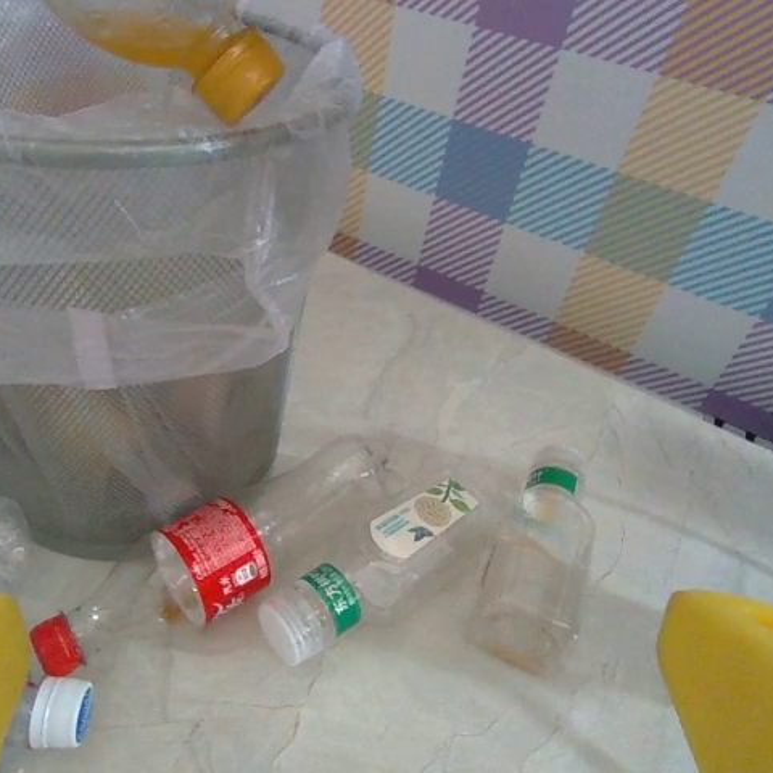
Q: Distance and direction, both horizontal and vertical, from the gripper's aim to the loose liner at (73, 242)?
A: left: 9.7 cm, up: 1.9 cm
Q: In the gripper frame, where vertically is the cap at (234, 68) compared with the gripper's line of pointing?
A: up: 7.7 cm
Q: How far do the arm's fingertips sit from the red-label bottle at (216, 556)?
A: 27.5 cm
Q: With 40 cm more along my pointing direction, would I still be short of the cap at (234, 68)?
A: no
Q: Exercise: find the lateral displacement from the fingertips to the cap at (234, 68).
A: left: 3.6 cm
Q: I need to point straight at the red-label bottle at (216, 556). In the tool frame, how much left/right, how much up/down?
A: left: 6.8 cm, down: 16.7 cm
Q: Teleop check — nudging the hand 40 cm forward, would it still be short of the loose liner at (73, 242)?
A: no
